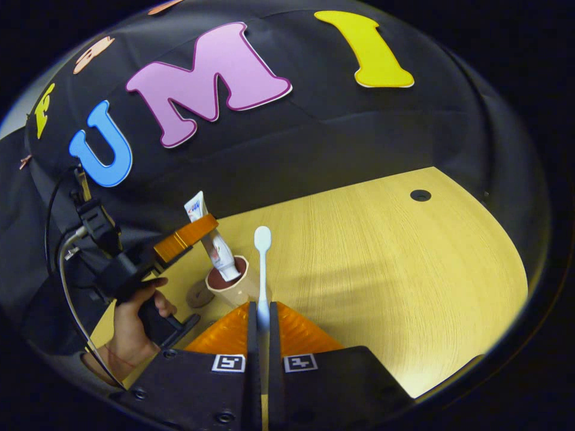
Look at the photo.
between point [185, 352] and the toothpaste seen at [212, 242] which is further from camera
Between point [185, 352] and the toothpaste seen at [212, 242], the more distant from the lens is the toothpaste seen at [212, 242].
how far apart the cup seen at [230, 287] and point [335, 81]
The direct distance between the cup seen at [230, 287] and point [335, 81] works out to 18.8 inches.
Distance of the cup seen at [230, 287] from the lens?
From the lens, the cup seen at [230, 287] is about 9.1 inches away.
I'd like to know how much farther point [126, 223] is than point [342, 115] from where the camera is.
The front-to-back separation from point [342, 115] back to point [126, 223] is 10.1 inches.
